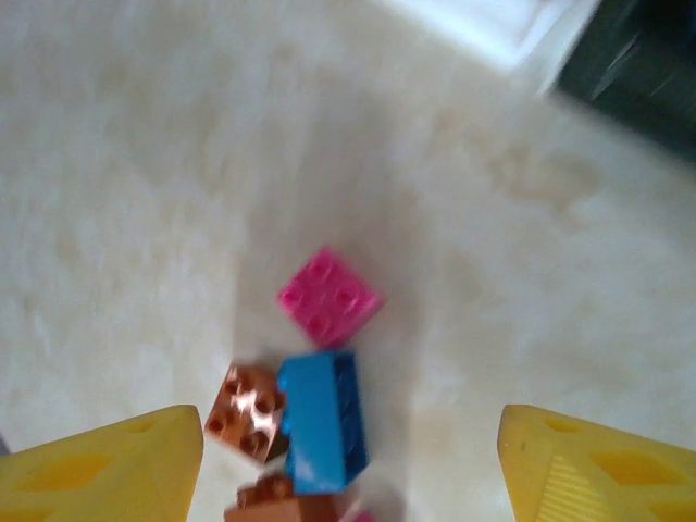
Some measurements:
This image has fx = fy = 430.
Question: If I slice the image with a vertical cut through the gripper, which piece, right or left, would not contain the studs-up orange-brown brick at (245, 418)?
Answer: Right

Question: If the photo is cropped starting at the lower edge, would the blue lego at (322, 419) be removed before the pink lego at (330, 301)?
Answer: Yes

